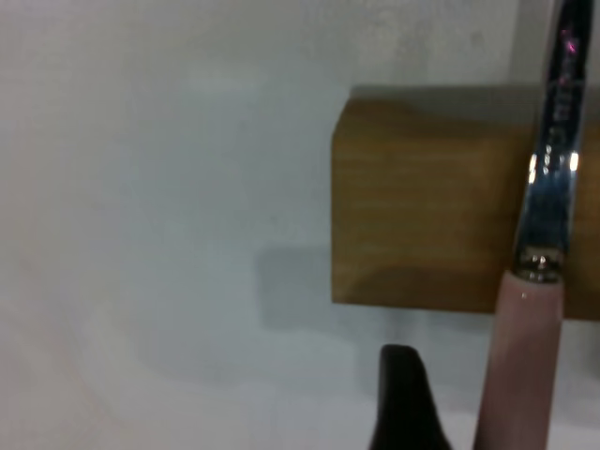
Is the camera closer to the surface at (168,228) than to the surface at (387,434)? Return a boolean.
False

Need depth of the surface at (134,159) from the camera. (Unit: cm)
16.5 cm.

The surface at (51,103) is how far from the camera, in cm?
16.3 cm.

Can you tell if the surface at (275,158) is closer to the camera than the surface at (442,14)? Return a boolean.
False

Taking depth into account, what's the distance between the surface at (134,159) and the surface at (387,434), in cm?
11.0 cm.

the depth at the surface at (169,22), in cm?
14.6 cm.

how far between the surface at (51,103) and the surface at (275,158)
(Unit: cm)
6.6 cm.

